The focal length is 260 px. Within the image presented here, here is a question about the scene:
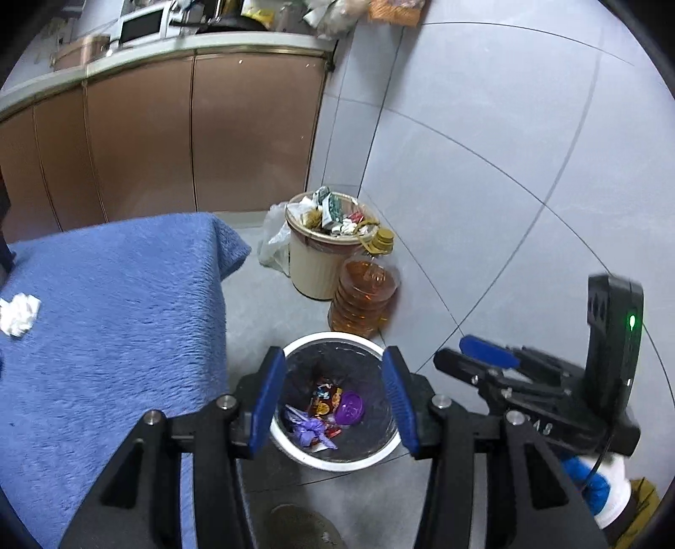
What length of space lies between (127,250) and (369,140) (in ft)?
2.472

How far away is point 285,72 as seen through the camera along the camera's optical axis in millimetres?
643

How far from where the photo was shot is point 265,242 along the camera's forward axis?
0.866m

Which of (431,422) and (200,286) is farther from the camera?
(200,286)

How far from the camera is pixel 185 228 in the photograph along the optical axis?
0.961ft

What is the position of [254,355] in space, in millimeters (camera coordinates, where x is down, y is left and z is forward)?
(204, 224, 691)

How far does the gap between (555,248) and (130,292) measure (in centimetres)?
54.3

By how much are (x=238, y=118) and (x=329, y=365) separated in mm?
828

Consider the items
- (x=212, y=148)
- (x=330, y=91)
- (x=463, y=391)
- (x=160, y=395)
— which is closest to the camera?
(x=160, y=395)

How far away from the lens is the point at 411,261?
63.7 centimetres

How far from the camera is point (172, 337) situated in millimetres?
190

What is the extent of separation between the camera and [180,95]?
57.9cm

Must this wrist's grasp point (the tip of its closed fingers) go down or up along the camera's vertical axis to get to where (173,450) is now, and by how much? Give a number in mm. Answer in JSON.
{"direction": "down", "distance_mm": 20}

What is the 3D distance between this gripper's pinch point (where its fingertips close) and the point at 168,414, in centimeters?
13.7

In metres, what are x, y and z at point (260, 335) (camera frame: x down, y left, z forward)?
(0.155, 0.217, 0.740)

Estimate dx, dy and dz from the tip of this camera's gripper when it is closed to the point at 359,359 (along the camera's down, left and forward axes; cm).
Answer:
(11.2, -5.1, 35.8)

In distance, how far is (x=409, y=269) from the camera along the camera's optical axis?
64.8 centimetres

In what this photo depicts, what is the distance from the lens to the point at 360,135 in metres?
0.727

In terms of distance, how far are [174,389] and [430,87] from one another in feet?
2.336

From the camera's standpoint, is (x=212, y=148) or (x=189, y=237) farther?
(x=212, y=148)

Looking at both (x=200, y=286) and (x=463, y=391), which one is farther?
(x=463, y=391)

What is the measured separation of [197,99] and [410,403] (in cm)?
97.4

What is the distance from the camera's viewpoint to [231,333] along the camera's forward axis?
28.51 inches

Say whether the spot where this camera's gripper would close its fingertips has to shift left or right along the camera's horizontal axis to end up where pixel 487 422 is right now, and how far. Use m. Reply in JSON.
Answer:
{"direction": "right", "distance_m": 0.053}

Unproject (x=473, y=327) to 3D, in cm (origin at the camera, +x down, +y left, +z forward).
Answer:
(8.7, -27.4, 45.2)

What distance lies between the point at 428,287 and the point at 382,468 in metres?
0.468

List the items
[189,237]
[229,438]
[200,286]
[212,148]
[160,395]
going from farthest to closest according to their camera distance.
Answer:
[212,148], [189,237], [200,286], [160,395], [229,438]
